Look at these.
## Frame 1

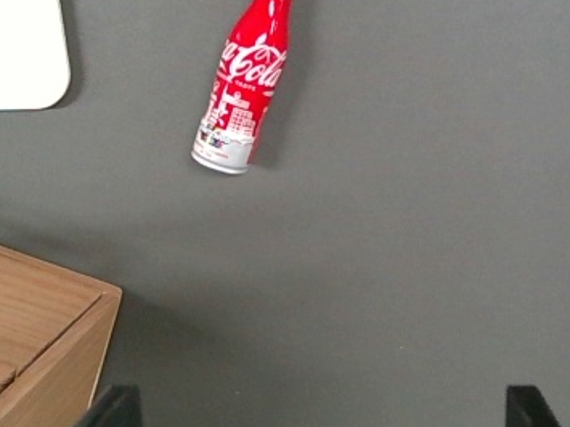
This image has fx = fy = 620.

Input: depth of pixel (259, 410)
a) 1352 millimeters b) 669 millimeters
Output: b
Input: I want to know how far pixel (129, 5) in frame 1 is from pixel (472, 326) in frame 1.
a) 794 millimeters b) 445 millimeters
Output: b
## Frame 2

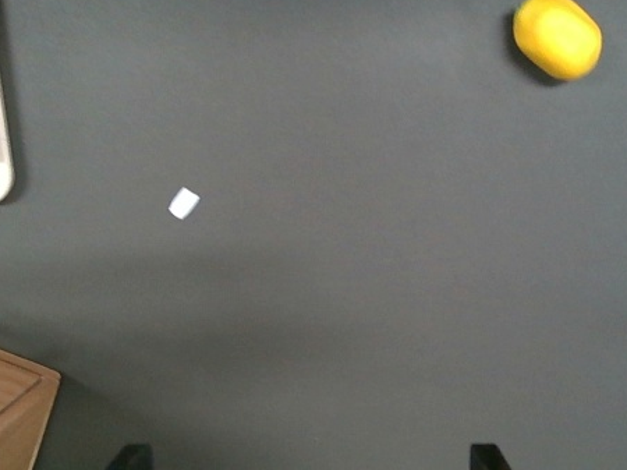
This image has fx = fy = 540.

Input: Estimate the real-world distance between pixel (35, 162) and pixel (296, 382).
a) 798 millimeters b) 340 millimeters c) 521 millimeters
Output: b
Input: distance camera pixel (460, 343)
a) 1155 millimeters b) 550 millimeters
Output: b
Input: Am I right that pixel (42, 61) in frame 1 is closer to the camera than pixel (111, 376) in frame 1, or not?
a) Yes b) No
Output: a
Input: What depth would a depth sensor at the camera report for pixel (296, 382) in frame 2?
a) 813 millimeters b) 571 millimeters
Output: b
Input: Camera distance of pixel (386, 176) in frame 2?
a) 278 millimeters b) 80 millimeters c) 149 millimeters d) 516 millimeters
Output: d
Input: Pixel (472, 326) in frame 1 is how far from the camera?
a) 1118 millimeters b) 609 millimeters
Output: b
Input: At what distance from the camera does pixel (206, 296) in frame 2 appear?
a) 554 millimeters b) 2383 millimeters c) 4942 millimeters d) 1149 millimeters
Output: a
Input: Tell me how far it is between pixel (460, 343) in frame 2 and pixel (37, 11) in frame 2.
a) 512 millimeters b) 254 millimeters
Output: a
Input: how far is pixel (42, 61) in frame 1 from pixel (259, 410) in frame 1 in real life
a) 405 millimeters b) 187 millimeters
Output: a
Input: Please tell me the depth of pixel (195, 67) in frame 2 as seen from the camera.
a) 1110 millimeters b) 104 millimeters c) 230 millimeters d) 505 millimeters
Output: d
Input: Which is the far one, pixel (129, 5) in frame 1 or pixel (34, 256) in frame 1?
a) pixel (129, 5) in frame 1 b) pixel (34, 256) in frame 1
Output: b
